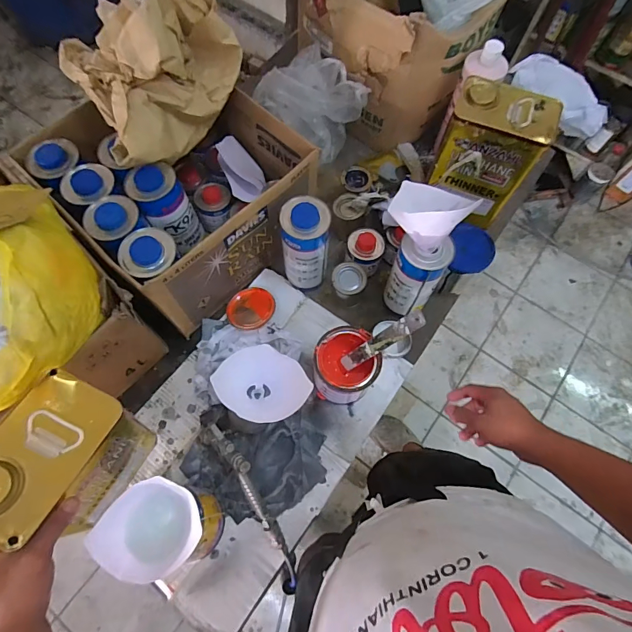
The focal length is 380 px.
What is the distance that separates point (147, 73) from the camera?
570 mm

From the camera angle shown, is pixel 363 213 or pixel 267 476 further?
pixel 363 213

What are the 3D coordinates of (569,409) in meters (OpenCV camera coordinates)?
(0.910, 0.334, 1.381)

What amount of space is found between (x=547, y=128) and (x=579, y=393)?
114.0 cm

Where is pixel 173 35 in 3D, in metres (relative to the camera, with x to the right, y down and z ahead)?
(-0.215, -0.423, 0.581)

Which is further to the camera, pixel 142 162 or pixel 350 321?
pixel 350 321

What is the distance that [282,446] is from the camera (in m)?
0.656

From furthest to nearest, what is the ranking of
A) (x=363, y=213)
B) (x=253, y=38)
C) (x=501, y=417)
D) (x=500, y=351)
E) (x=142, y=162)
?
(x=253, y=38)
(x=500, y=351)
(x=363, y=213)
(x=142, y=162)
(x=501, y=417)

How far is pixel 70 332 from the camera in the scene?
47.6 centimetres

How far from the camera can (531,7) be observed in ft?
4.695

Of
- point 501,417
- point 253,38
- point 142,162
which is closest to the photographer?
point 501,417

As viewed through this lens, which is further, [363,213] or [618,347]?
[618,347]

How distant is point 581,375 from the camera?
4.718 ft

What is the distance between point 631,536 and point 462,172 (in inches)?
23.76

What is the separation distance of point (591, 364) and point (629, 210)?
0.878m

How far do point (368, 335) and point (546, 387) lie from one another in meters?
1.128

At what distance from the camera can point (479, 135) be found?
652mm

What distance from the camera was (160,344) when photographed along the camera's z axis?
0.699 metres

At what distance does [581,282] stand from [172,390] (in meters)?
1.607

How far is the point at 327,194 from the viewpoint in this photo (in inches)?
35.37

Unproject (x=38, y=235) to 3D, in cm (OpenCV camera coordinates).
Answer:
(-34.0, -9.8, 47.2)

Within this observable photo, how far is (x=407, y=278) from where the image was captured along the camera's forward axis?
64.0 centimetres

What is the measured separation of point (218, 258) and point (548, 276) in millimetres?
1473
